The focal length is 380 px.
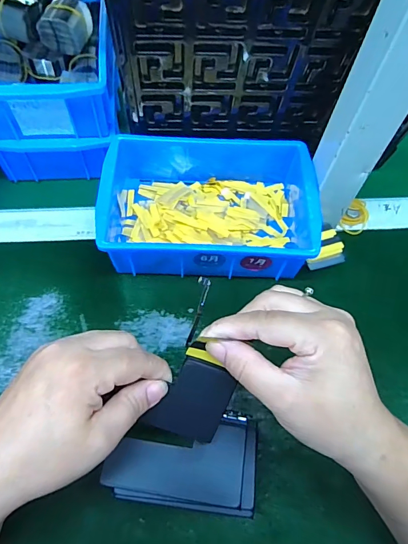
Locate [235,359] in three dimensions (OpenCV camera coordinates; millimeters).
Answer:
(18, 51, 223)

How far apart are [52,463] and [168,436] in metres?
0.093

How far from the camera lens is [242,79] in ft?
1.103

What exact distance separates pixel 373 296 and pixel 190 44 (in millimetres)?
287

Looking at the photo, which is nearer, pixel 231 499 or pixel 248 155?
pixel 231 499

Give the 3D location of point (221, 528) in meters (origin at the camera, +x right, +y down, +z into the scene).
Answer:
(0.013, 0.192, 0.288)

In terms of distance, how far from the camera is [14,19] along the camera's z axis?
37.6cm

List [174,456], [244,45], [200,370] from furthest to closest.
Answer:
[244,45], [174,456], [200,370]

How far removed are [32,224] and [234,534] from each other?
1.114ft

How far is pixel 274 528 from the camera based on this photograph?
0.949ft

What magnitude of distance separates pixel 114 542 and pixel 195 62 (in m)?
0.378

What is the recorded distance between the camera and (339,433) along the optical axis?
0.204 meters

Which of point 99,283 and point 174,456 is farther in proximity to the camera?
point 99,283

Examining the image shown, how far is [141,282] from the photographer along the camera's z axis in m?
0.387

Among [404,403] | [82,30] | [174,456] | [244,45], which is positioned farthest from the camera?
[82,30]

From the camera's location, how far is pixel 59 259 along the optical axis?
1.281 ft

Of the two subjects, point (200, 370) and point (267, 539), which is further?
point (267, 539)

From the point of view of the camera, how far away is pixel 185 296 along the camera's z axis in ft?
1.244

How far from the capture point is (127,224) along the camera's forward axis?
400mm

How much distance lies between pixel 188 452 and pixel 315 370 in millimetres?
124

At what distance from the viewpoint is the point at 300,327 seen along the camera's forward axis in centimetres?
20.8

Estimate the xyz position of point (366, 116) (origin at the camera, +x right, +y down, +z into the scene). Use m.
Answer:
(0.123, -0.117, 0.291)

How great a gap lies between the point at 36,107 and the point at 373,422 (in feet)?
1.216
